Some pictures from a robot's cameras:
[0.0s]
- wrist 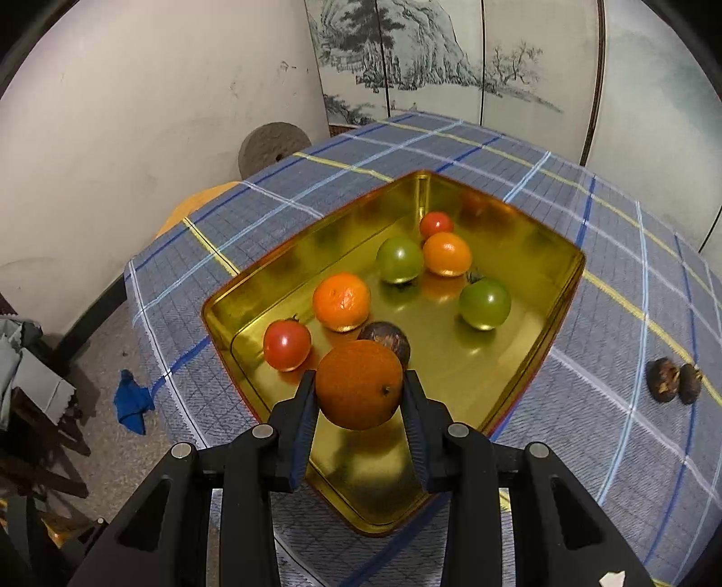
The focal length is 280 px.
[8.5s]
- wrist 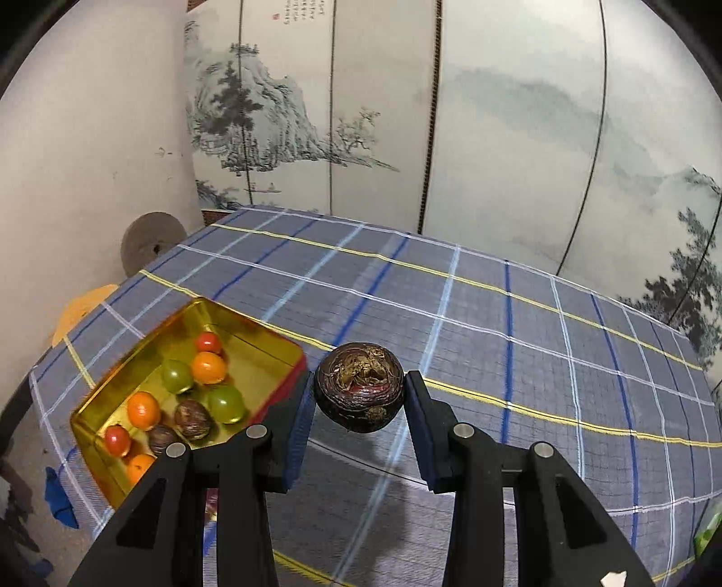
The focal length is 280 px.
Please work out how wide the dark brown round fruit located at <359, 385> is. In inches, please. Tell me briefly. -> 1.5 inches
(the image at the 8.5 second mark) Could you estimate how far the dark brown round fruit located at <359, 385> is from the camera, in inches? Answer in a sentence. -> I'd say 4.3 inches.
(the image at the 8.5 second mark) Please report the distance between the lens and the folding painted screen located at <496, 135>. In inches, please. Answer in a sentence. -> I'd estimate 23.7 inches.
